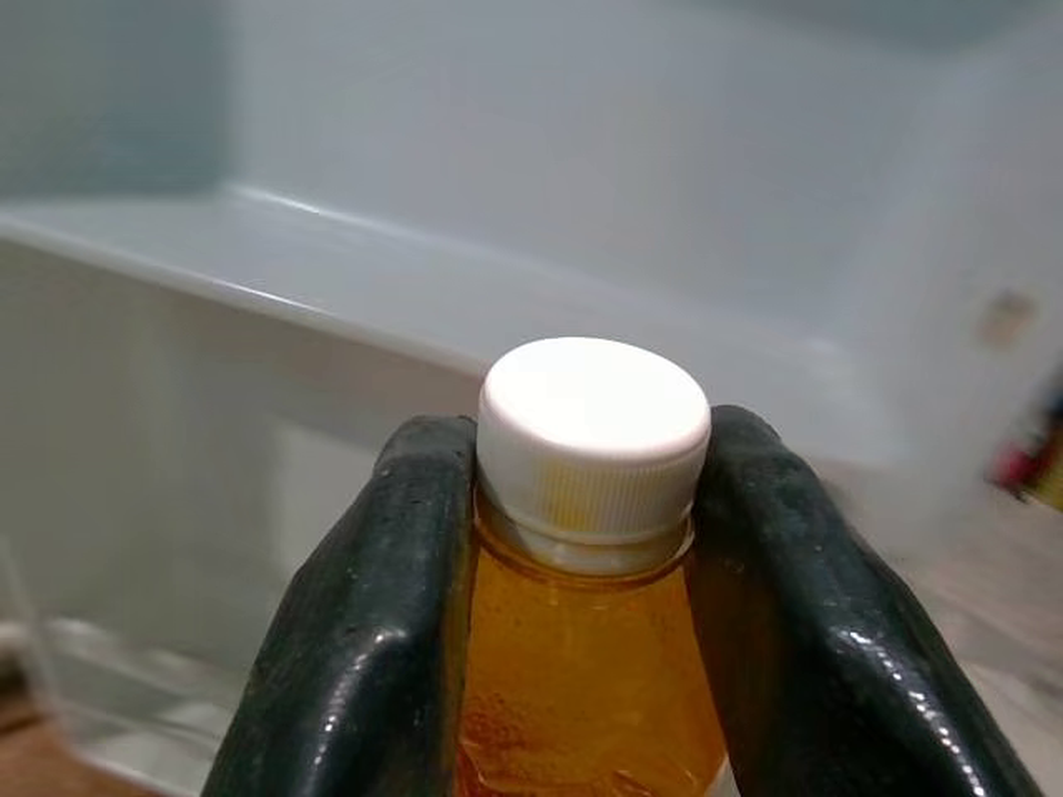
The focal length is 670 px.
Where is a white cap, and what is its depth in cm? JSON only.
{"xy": [592, 439], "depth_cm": 7.3}
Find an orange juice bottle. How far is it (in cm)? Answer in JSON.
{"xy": [588, 701], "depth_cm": 8.8}
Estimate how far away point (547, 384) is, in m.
0.082
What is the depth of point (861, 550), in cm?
6.3
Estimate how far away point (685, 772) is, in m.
0.093
